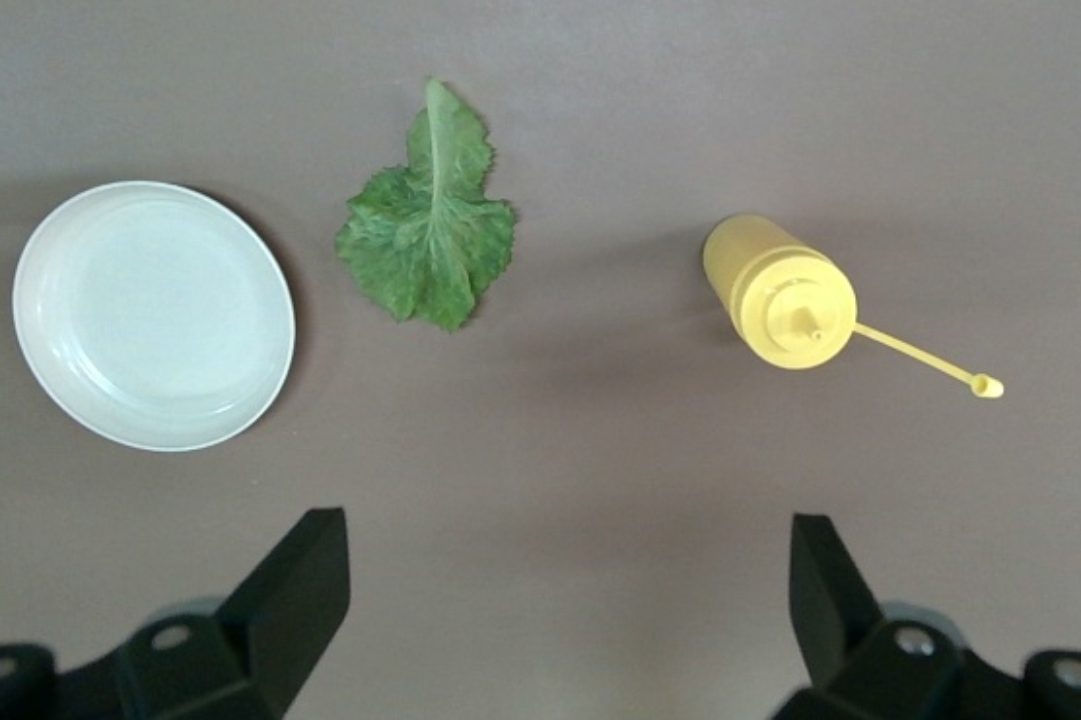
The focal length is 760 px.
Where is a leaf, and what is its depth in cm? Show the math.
Pixel: (424, 244)
Opposite edges: (381, 304), (488, 142)
Span in the image = √((488 − 381)² + (304 − 142)²) = 194 px
Real span ≈ 14.1 cm
Distance from the camera = focal length × real span / span in the image = 760 × 14.1 / 194 = 55.2 cm
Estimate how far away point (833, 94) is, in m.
0.530
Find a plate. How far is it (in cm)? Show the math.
Pixel: (152, 304)
Opposite edges: (14, 316), (292, 316)
Span in the image = 292 − 14 = 278 px
Real span ≈ 19.8 cm
Distance from the camera = focal length × real span / span in the image = 760 × 19.8 / 278 = 54.1 cm
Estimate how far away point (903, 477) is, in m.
0.584
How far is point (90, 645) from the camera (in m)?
0.605
